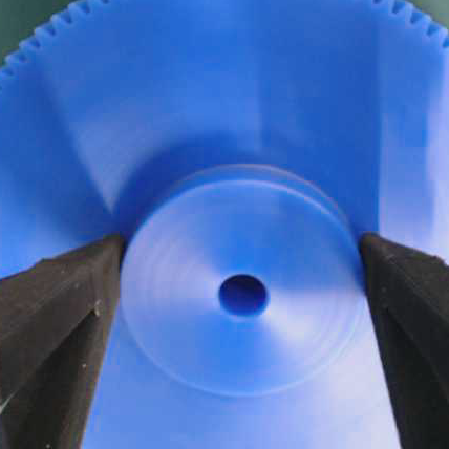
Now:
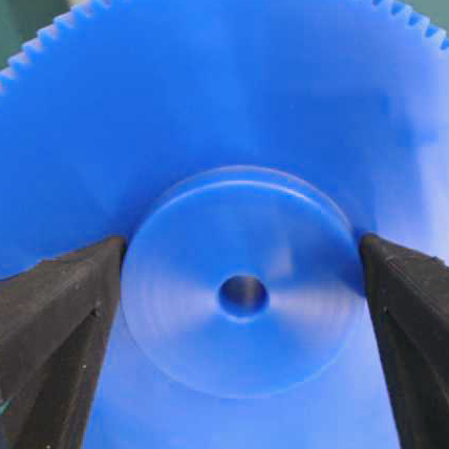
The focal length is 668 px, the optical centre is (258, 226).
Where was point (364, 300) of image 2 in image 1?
moved
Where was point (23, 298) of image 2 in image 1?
on the gripper
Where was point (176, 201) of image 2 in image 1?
moved
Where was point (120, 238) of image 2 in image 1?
moved
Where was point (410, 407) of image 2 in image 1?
on the gripper
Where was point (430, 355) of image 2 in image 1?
on the gripper
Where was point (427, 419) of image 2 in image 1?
on the gripper
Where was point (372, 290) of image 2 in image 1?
on the gripper
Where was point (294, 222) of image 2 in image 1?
moved
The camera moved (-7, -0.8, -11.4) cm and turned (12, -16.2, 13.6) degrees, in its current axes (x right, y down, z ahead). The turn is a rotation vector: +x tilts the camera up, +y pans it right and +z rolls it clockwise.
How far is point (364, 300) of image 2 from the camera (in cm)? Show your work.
In image 1: it moved, so can't triangulate
Estimated depth ≈ 16.1 cm
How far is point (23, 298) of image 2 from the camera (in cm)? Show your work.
In image 1: it moves with the camera, so can't triangulate
Estimated depth ≈ 11.7 cm
